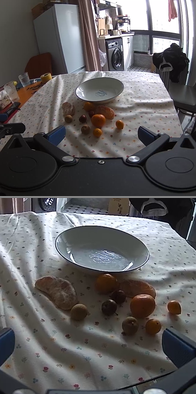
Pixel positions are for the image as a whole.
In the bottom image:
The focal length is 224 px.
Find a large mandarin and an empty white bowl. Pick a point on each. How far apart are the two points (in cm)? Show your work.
Large mandarin: at (142, 305), depth ~ 36.3 cm
Empty white bowl: at (102, 251), depth ~ 53.3 cm
Gap across the image ~ 12.2 cm
Depth gap = 53.3 - 36.3 = 17.0 cm
Distance = sqrt(gap across the image**2 + depth gap**2) = sqrt(12.2**2 + 17.0**2) = 20.9 cm
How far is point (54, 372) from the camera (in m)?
0.273
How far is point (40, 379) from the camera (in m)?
0.261
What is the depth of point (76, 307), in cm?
35.4
